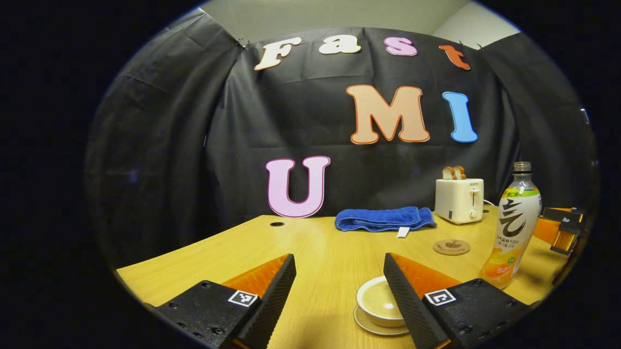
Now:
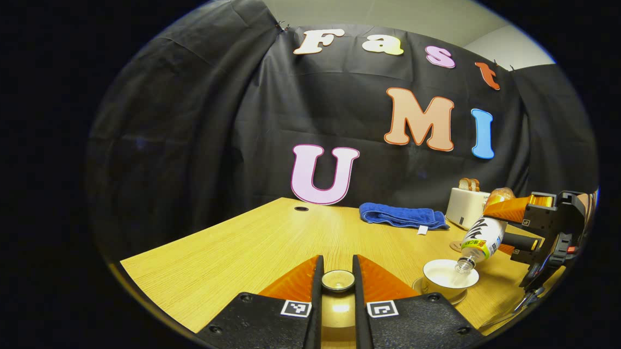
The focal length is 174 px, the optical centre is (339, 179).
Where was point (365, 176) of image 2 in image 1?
[340, 182]
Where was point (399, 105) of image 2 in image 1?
[361, 102]
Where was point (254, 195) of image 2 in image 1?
[236, 216]
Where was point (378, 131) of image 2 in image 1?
[345, 134]
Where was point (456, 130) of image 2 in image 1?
[429, 117]
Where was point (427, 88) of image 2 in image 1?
[390, 80]
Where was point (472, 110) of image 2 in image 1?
[444, 94]
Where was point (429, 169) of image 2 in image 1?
[408, 164]
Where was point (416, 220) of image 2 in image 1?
[396, 221]
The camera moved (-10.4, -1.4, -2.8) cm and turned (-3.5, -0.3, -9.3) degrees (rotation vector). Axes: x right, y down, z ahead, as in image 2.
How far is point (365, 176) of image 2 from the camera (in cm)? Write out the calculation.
In image 1: (340, 182)
Lens distortion: small
Corrected for the turn = (340, 182) rotated by (3.5, 0.3, 9.3) degrees = (341, 172)
Parallax in x = 341 − 365 = -24 px
Pixels from centre = 341 − 339 = 2 px
Depth = (focal length × move right − pixels from centre × move ahead) / parallax = (174 × (-10.4) − 2 × (-2.8)) / (-24) = (-1809.6 − (-5.6)) / (-24) = -1804 / (-24) = 75.2 cm
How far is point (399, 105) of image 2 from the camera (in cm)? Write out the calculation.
In image 1: (361, 102)
Lens distortion: too large to triangulate
Depth by eye ≈ 69.2 cm
